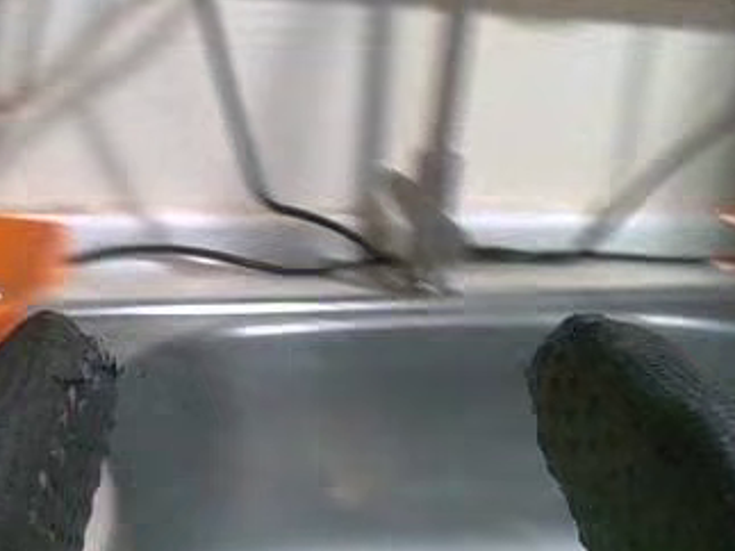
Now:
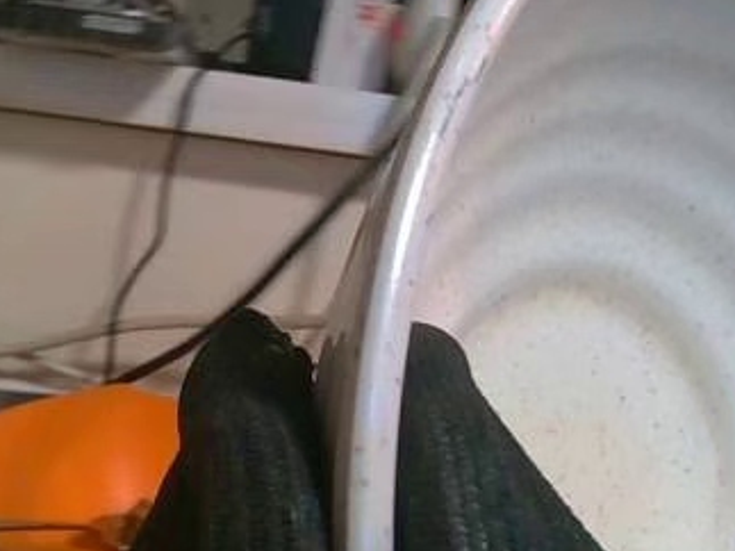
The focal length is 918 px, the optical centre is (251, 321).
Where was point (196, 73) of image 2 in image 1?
out of view
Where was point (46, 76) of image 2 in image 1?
out of view
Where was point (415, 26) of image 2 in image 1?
out of view
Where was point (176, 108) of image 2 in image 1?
out of view
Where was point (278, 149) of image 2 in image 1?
out of view
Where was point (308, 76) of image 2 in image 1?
out of view
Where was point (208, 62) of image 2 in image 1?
out of view
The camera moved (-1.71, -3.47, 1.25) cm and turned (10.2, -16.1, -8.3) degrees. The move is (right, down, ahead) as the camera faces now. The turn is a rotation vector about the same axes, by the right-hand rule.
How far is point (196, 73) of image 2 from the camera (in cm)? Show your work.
Match in image 1: out of view, so can't triangulate
Depth ≈ 52.2 cm
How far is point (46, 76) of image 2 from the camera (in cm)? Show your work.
Match in image 1: out of view, so can't triangulate
Depth ≈ 53.1 cm
